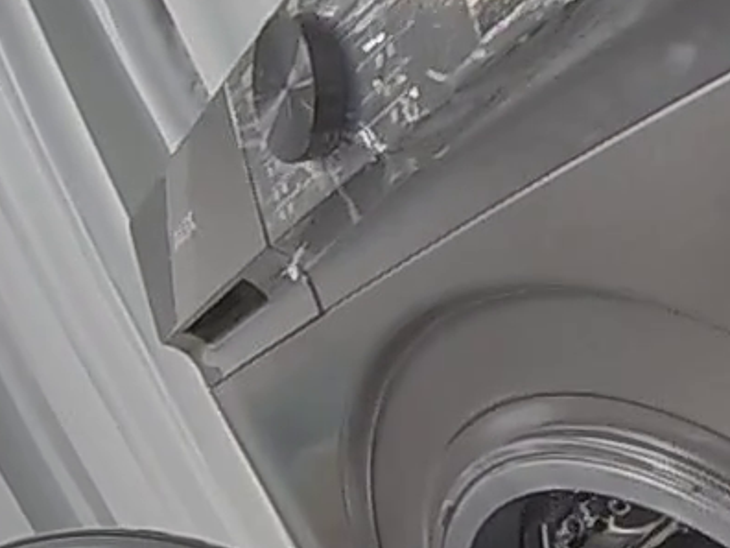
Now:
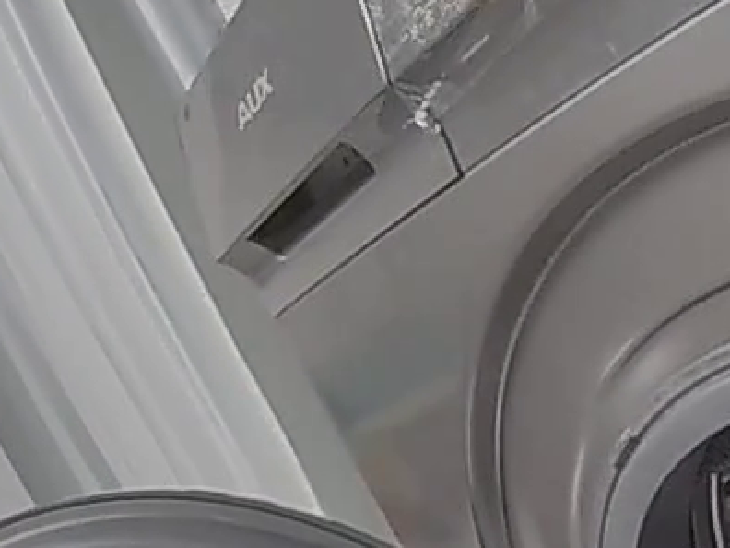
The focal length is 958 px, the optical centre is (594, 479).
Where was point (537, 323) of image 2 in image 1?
[385, 418]
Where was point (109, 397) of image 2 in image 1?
[90, 410]
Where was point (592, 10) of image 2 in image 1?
[391, 218]
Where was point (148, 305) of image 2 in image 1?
[126, 329]
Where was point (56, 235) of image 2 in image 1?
[42, 258]
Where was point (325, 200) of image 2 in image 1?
[235, 314]
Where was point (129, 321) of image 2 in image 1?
[109, 343]
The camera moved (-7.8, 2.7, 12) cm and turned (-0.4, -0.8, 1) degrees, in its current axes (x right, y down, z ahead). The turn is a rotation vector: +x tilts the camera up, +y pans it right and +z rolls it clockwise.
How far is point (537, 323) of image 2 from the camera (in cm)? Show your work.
In image 1: (385, 418)
Lens distortion: small
With the camera's turn undone = (385, 418) rotated by (0.4, 0.8, -1) degrees = (398, 415)
Parallax in x = 398 - 537 = -139 px
Pixels from centre = 398 - 594 = -196 px
Depth = (focal length · move right - pixels from centre · move ahead) / parallax = (958 · (-7.8) - (-196) · 12) / (-139) = (-7472.4 - (-2352)) / (-139) = -5120.4 / (-139) = 36.8 cm
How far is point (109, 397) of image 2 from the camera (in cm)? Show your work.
In image 1: (90, 410)
Lens distortion: too large to triangulate
Depth by eye ≈ 193.9 cm
